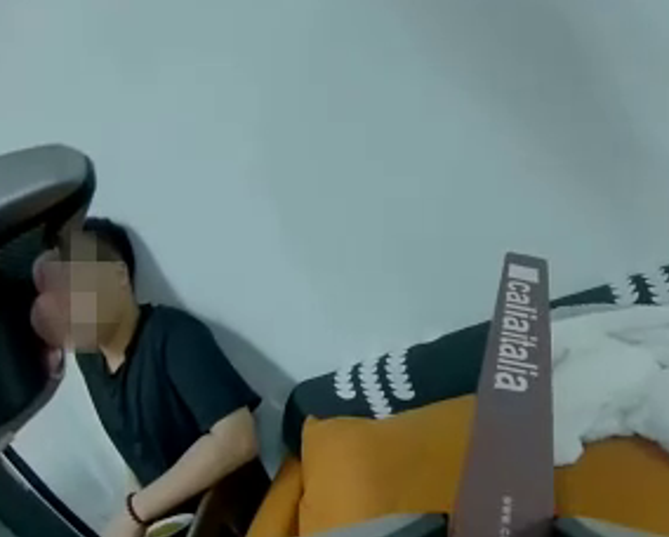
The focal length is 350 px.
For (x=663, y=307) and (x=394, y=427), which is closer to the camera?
(x=663, y=307)

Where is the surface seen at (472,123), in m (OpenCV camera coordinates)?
(0.196, -0.235, 0.531)

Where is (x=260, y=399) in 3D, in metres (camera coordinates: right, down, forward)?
(-0.171, 0.271, 0.786)

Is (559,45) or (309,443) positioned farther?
(309,443)

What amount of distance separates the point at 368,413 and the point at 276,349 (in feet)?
0.876

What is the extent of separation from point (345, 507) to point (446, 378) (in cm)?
28.9

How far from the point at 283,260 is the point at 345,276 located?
13.0 cm

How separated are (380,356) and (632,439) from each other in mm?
508

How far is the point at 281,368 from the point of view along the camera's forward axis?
872 millimetres

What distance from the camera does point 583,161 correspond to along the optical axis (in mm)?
472

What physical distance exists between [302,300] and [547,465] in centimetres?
70.2

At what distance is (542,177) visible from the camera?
50.9 cm

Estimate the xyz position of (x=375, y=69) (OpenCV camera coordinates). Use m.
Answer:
(0.044, -0.314, 0.564)

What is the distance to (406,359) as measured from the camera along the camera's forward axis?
2.233 feet

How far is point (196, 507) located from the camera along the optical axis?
686 mm

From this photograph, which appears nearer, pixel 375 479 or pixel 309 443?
pixel 375 479

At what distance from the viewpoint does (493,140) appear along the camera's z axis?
0.525 metres

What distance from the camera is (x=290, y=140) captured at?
66.3 centimetres

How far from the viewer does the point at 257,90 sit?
653 millimetres

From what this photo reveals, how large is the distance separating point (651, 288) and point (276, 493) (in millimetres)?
841

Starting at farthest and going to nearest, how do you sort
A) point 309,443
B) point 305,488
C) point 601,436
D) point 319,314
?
point 319,314 > point 309,443 > point 305,488 > point 601,436

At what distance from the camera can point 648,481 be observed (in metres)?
0.264

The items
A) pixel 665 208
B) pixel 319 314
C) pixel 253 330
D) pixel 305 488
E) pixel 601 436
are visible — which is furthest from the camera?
pixel 253 330
